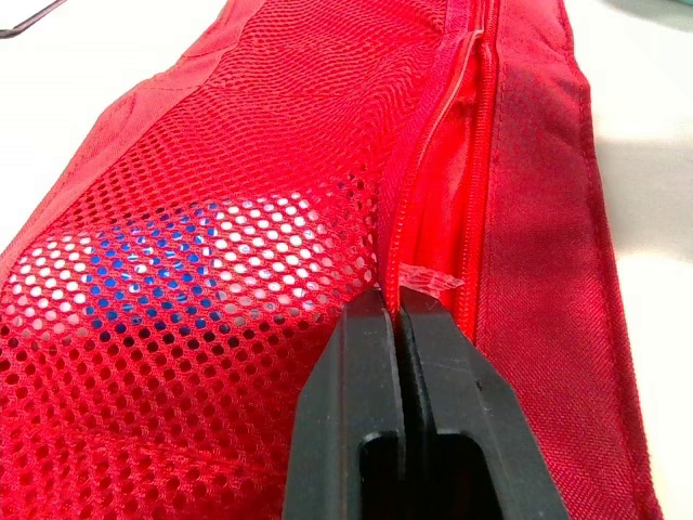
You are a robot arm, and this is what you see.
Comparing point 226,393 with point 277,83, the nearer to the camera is point 226,393.
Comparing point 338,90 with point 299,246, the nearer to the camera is point 299,246.
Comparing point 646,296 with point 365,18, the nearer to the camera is point 646,296.
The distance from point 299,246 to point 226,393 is 4 cm.
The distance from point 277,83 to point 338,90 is 3 cm.
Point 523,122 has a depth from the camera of 16 cm.
